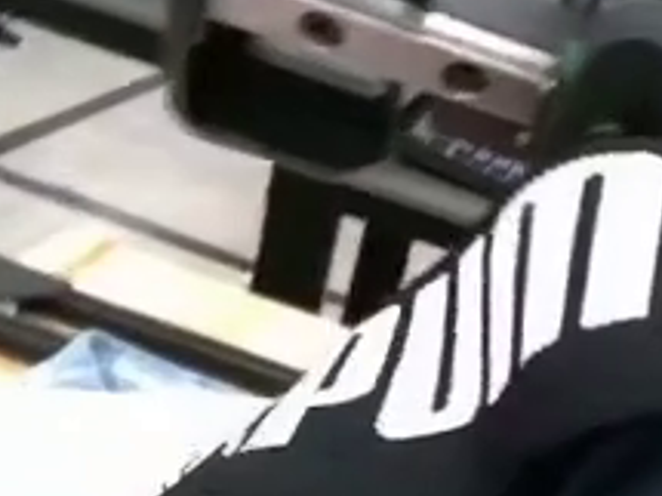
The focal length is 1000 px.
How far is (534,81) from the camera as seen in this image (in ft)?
0.452

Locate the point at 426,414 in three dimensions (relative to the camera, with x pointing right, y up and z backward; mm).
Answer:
(10, -17, -102)

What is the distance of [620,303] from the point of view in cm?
9.2

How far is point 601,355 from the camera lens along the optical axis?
8.8cm

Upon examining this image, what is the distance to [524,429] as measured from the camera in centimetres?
9.0

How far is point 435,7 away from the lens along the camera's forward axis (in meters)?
0.143

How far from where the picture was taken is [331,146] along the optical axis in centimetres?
15.9

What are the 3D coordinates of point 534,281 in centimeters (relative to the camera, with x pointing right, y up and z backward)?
(2.1, -0.3, -10.2)

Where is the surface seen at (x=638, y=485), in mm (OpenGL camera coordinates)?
(26, -20, -81)

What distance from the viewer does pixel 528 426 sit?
3.54 inches

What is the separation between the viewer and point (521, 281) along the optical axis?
0.104m

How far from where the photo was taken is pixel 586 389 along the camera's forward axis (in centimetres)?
8.7
